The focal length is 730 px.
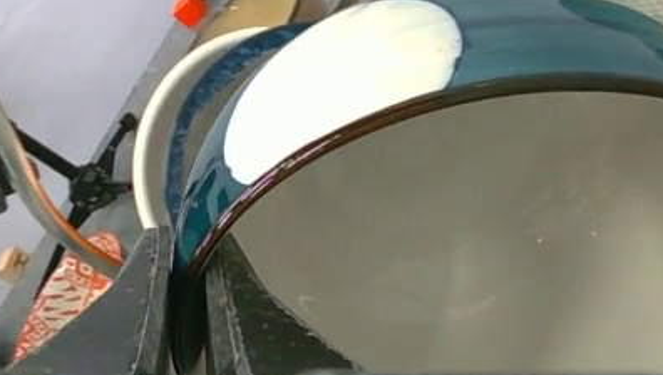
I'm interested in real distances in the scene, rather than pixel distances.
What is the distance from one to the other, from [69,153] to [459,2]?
77.5 centimetres

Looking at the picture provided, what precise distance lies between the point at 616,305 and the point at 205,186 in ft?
0.345

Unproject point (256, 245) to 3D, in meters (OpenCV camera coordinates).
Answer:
(-0.017, 0.013, 0.160)

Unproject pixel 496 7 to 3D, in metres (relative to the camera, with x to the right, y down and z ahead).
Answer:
(0.025, -0.028, 0.119)

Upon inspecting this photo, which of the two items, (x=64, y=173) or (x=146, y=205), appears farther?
(x=64, y=173)

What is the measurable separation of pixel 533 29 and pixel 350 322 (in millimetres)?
92

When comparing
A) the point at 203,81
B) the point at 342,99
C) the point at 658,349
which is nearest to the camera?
the point at 342,99

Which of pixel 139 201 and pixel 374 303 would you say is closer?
pixel 374 303

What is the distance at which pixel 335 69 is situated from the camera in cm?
11.4

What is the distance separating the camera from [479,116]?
0.167 meters

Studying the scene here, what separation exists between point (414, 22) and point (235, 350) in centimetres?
6.0

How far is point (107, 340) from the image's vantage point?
3.35 inches

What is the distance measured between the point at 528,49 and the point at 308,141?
3.4cm

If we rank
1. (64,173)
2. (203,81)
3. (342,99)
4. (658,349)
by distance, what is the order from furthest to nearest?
1. (64,173)
2. (203,81)
3. (658,349)
4. (342,99)

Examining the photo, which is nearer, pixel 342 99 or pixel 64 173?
pixel 342 99

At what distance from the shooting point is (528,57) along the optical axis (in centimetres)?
10.9

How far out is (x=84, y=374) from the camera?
0.072 m

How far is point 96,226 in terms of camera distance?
63.9cm

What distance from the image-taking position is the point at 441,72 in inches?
4.18

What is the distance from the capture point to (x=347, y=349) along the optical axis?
180 mm

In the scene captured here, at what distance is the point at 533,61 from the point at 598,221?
79 millimetres

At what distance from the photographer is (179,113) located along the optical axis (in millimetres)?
258

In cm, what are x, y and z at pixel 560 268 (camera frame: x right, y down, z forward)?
(5.2, 1.9, 18.4)
